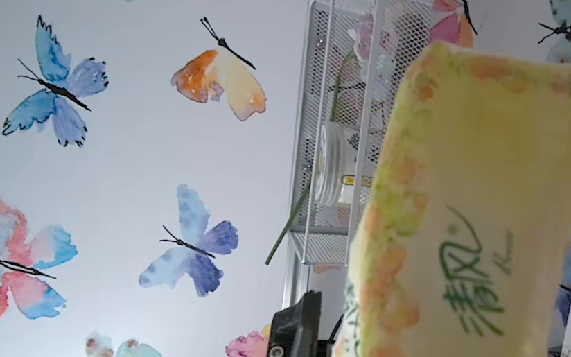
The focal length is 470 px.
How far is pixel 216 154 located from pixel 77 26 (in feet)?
0.656

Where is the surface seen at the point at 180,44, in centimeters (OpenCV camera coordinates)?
(-11.5, -15.1, 65.5)

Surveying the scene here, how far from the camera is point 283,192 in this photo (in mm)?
665

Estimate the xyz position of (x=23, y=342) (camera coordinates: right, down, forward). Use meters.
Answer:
(-0.318, 0.202, 0.724)

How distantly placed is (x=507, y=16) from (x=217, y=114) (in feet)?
1.324

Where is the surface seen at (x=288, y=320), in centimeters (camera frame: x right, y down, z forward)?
(0.3, 5.9, 21.1)

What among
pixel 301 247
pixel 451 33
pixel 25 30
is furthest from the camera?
pixel 25 30

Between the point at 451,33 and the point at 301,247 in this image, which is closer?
the point at 301,247

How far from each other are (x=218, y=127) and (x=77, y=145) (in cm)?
16.7

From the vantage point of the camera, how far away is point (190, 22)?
64.8 centimetres

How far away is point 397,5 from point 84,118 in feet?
1.385

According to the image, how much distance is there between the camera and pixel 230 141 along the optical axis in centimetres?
66.4

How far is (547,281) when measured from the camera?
0.067m

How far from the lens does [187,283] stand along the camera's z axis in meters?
0.694

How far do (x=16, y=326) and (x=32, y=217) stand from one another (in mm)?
136

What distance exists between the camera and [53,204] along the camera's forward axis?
2.303 feet

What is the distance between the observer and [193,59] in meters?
0.656

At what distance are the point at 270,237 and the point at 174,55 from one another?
0.795 ft

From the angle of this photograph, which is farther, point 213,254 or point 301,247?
point 213,254

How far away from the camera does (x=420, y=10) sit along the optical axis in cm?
44.2

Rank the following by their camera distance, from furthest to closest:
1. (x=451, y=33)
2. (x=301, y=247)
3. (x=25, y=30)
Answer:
(x=25, y=30) > (x=451, y=33) > (x=301, y=247)

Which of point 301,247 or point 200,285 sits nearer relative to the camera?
point 301,247

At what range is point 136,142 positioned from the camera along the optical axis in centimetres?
68.0
